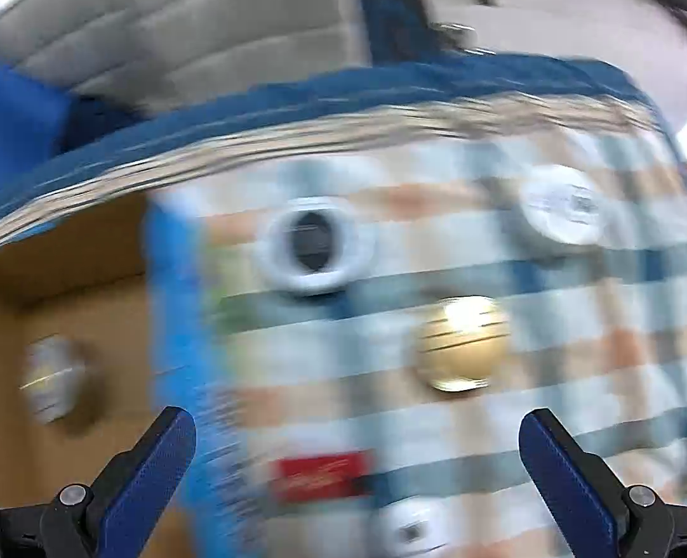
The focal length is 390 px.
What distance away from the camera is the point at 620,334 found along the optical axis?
0.269 meters

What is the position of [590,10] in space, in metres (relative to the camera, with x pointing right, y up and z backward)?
(1.300, 1.478, -1.414)

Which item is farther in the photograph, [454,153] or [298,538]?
[454,153]

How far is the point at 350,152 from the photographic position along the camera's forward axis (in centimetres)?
34.1

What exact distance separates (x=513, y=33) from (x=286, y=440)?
1.803m

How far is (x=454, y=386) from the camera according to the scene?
0.265 meters

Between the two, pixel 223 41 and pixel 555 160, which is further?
pixel 223 41

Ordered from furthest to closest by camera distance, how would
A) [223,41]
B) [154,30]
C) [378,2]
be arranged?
[378,2], [223,41], [154,30]

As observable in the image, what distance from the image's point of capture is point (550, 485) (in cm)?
7.9

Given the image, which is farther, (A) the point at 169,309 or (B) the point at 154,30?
(B) the point at 154,30

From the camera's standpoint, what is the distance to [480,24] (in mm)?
1379

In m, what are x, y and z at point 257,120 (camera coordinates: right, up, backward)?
(-0.085, 0.157, -0.358)

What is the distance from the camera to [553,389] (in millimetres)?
274

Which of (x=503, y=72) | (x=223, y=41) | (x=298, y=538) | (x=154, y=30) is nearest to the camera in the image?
(x=298, y=538)

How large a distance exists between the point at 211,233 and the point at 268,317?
0.096 m

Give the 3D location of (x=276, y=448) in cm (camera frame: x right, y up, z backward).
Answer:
(-5.3, -13.2, -28.2)

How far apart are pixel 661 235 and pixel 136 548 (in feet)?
1.385

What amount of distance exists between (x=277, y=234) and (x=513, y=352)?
0.208 meters

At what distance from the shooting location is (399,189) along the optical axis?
0.329 metres

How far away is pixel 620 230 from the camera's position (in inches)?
11.43

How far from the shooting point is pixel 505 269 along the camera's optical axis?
0.997ft

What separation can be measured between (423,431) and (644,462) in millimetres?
210

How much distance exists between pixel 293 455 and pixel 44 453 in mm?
278
